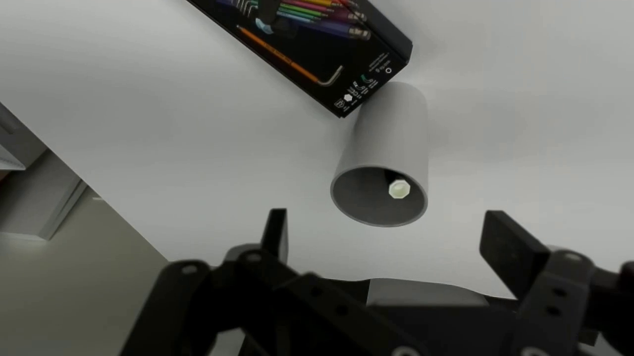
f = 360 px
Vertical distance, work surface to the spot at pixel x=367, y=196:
109 millimeters
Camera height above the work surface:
323 millimeters
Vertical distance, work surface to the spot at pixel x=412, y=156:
104 millimeters
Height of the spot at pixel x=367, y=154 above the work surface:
112 millimeters
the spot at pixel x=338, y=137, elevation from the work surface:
0 millimeters
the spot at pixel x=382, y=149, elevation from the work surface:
107 millimeters
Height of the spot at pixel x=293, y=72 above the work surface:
31 millimeters
